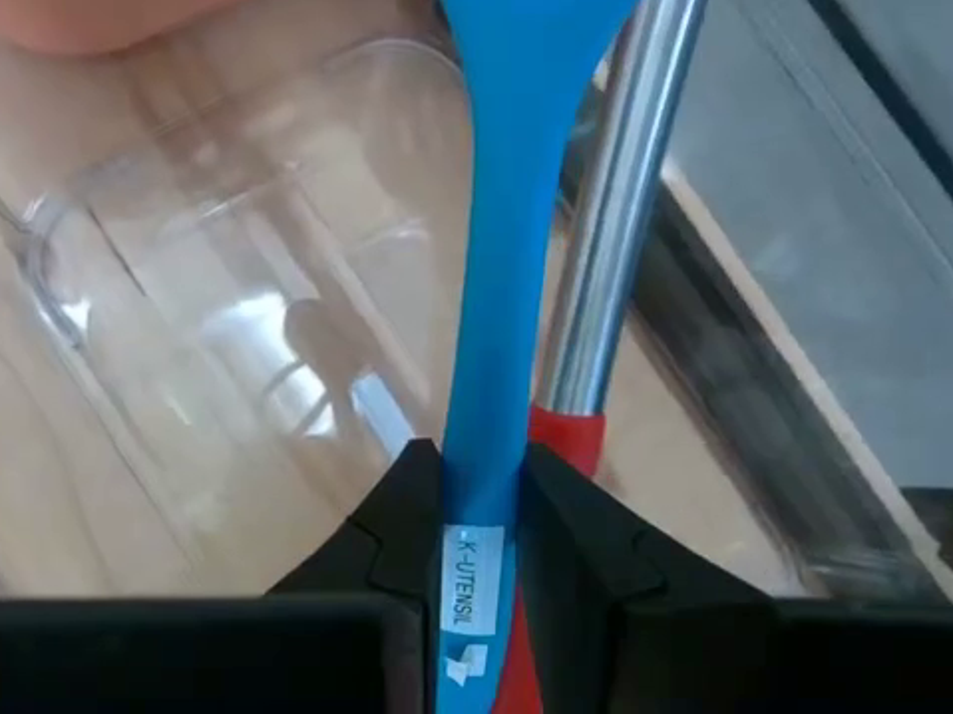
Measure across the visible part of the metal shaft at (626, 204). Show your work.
Physical size ≈ 1.4 cm
Edges: (580, 193), (651, 211)
Size in pixels = √((651 − 580)² + (211 − 193)²) = 73 px
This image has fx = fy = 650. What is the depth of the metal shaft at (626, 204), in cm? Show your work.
Depth = focal length × physical size / size in pixels = 650 × 1.4 / 73 = 12.5 cm
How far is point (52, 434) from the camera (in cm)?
16.5
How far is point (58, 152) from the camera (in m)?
0.179
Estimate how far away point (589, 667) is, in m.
0.066
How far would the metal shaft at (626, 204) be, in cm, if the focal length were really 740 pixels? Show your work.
Depth = focal length × physical size / size in pixels = 740 × 1.4 / 73 = 14.2 cm
